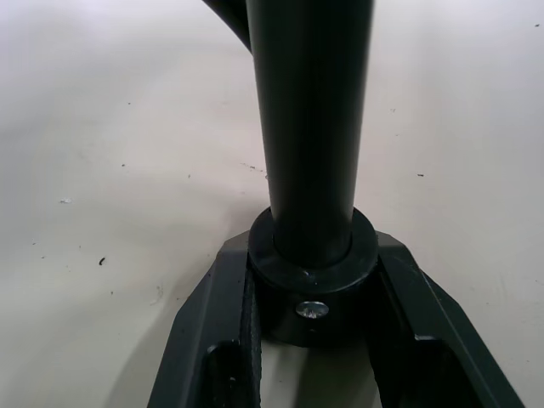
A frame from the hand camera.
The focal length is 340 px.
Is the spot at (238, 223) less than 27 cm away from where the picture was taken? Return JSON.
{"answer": true}
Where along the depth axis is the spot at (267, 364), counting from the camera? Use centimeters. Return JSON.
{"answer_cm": 8.2}
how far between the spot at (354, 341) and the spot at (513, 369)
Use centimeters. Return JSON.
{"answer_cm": 3.7}
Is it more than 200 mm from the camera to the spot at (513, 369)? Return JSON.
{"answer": false}
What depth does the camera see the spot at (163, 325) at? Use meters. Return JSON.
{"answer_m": 0.087}
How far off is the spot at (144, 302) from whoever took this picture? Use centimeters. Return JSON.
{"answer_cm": 9.2}
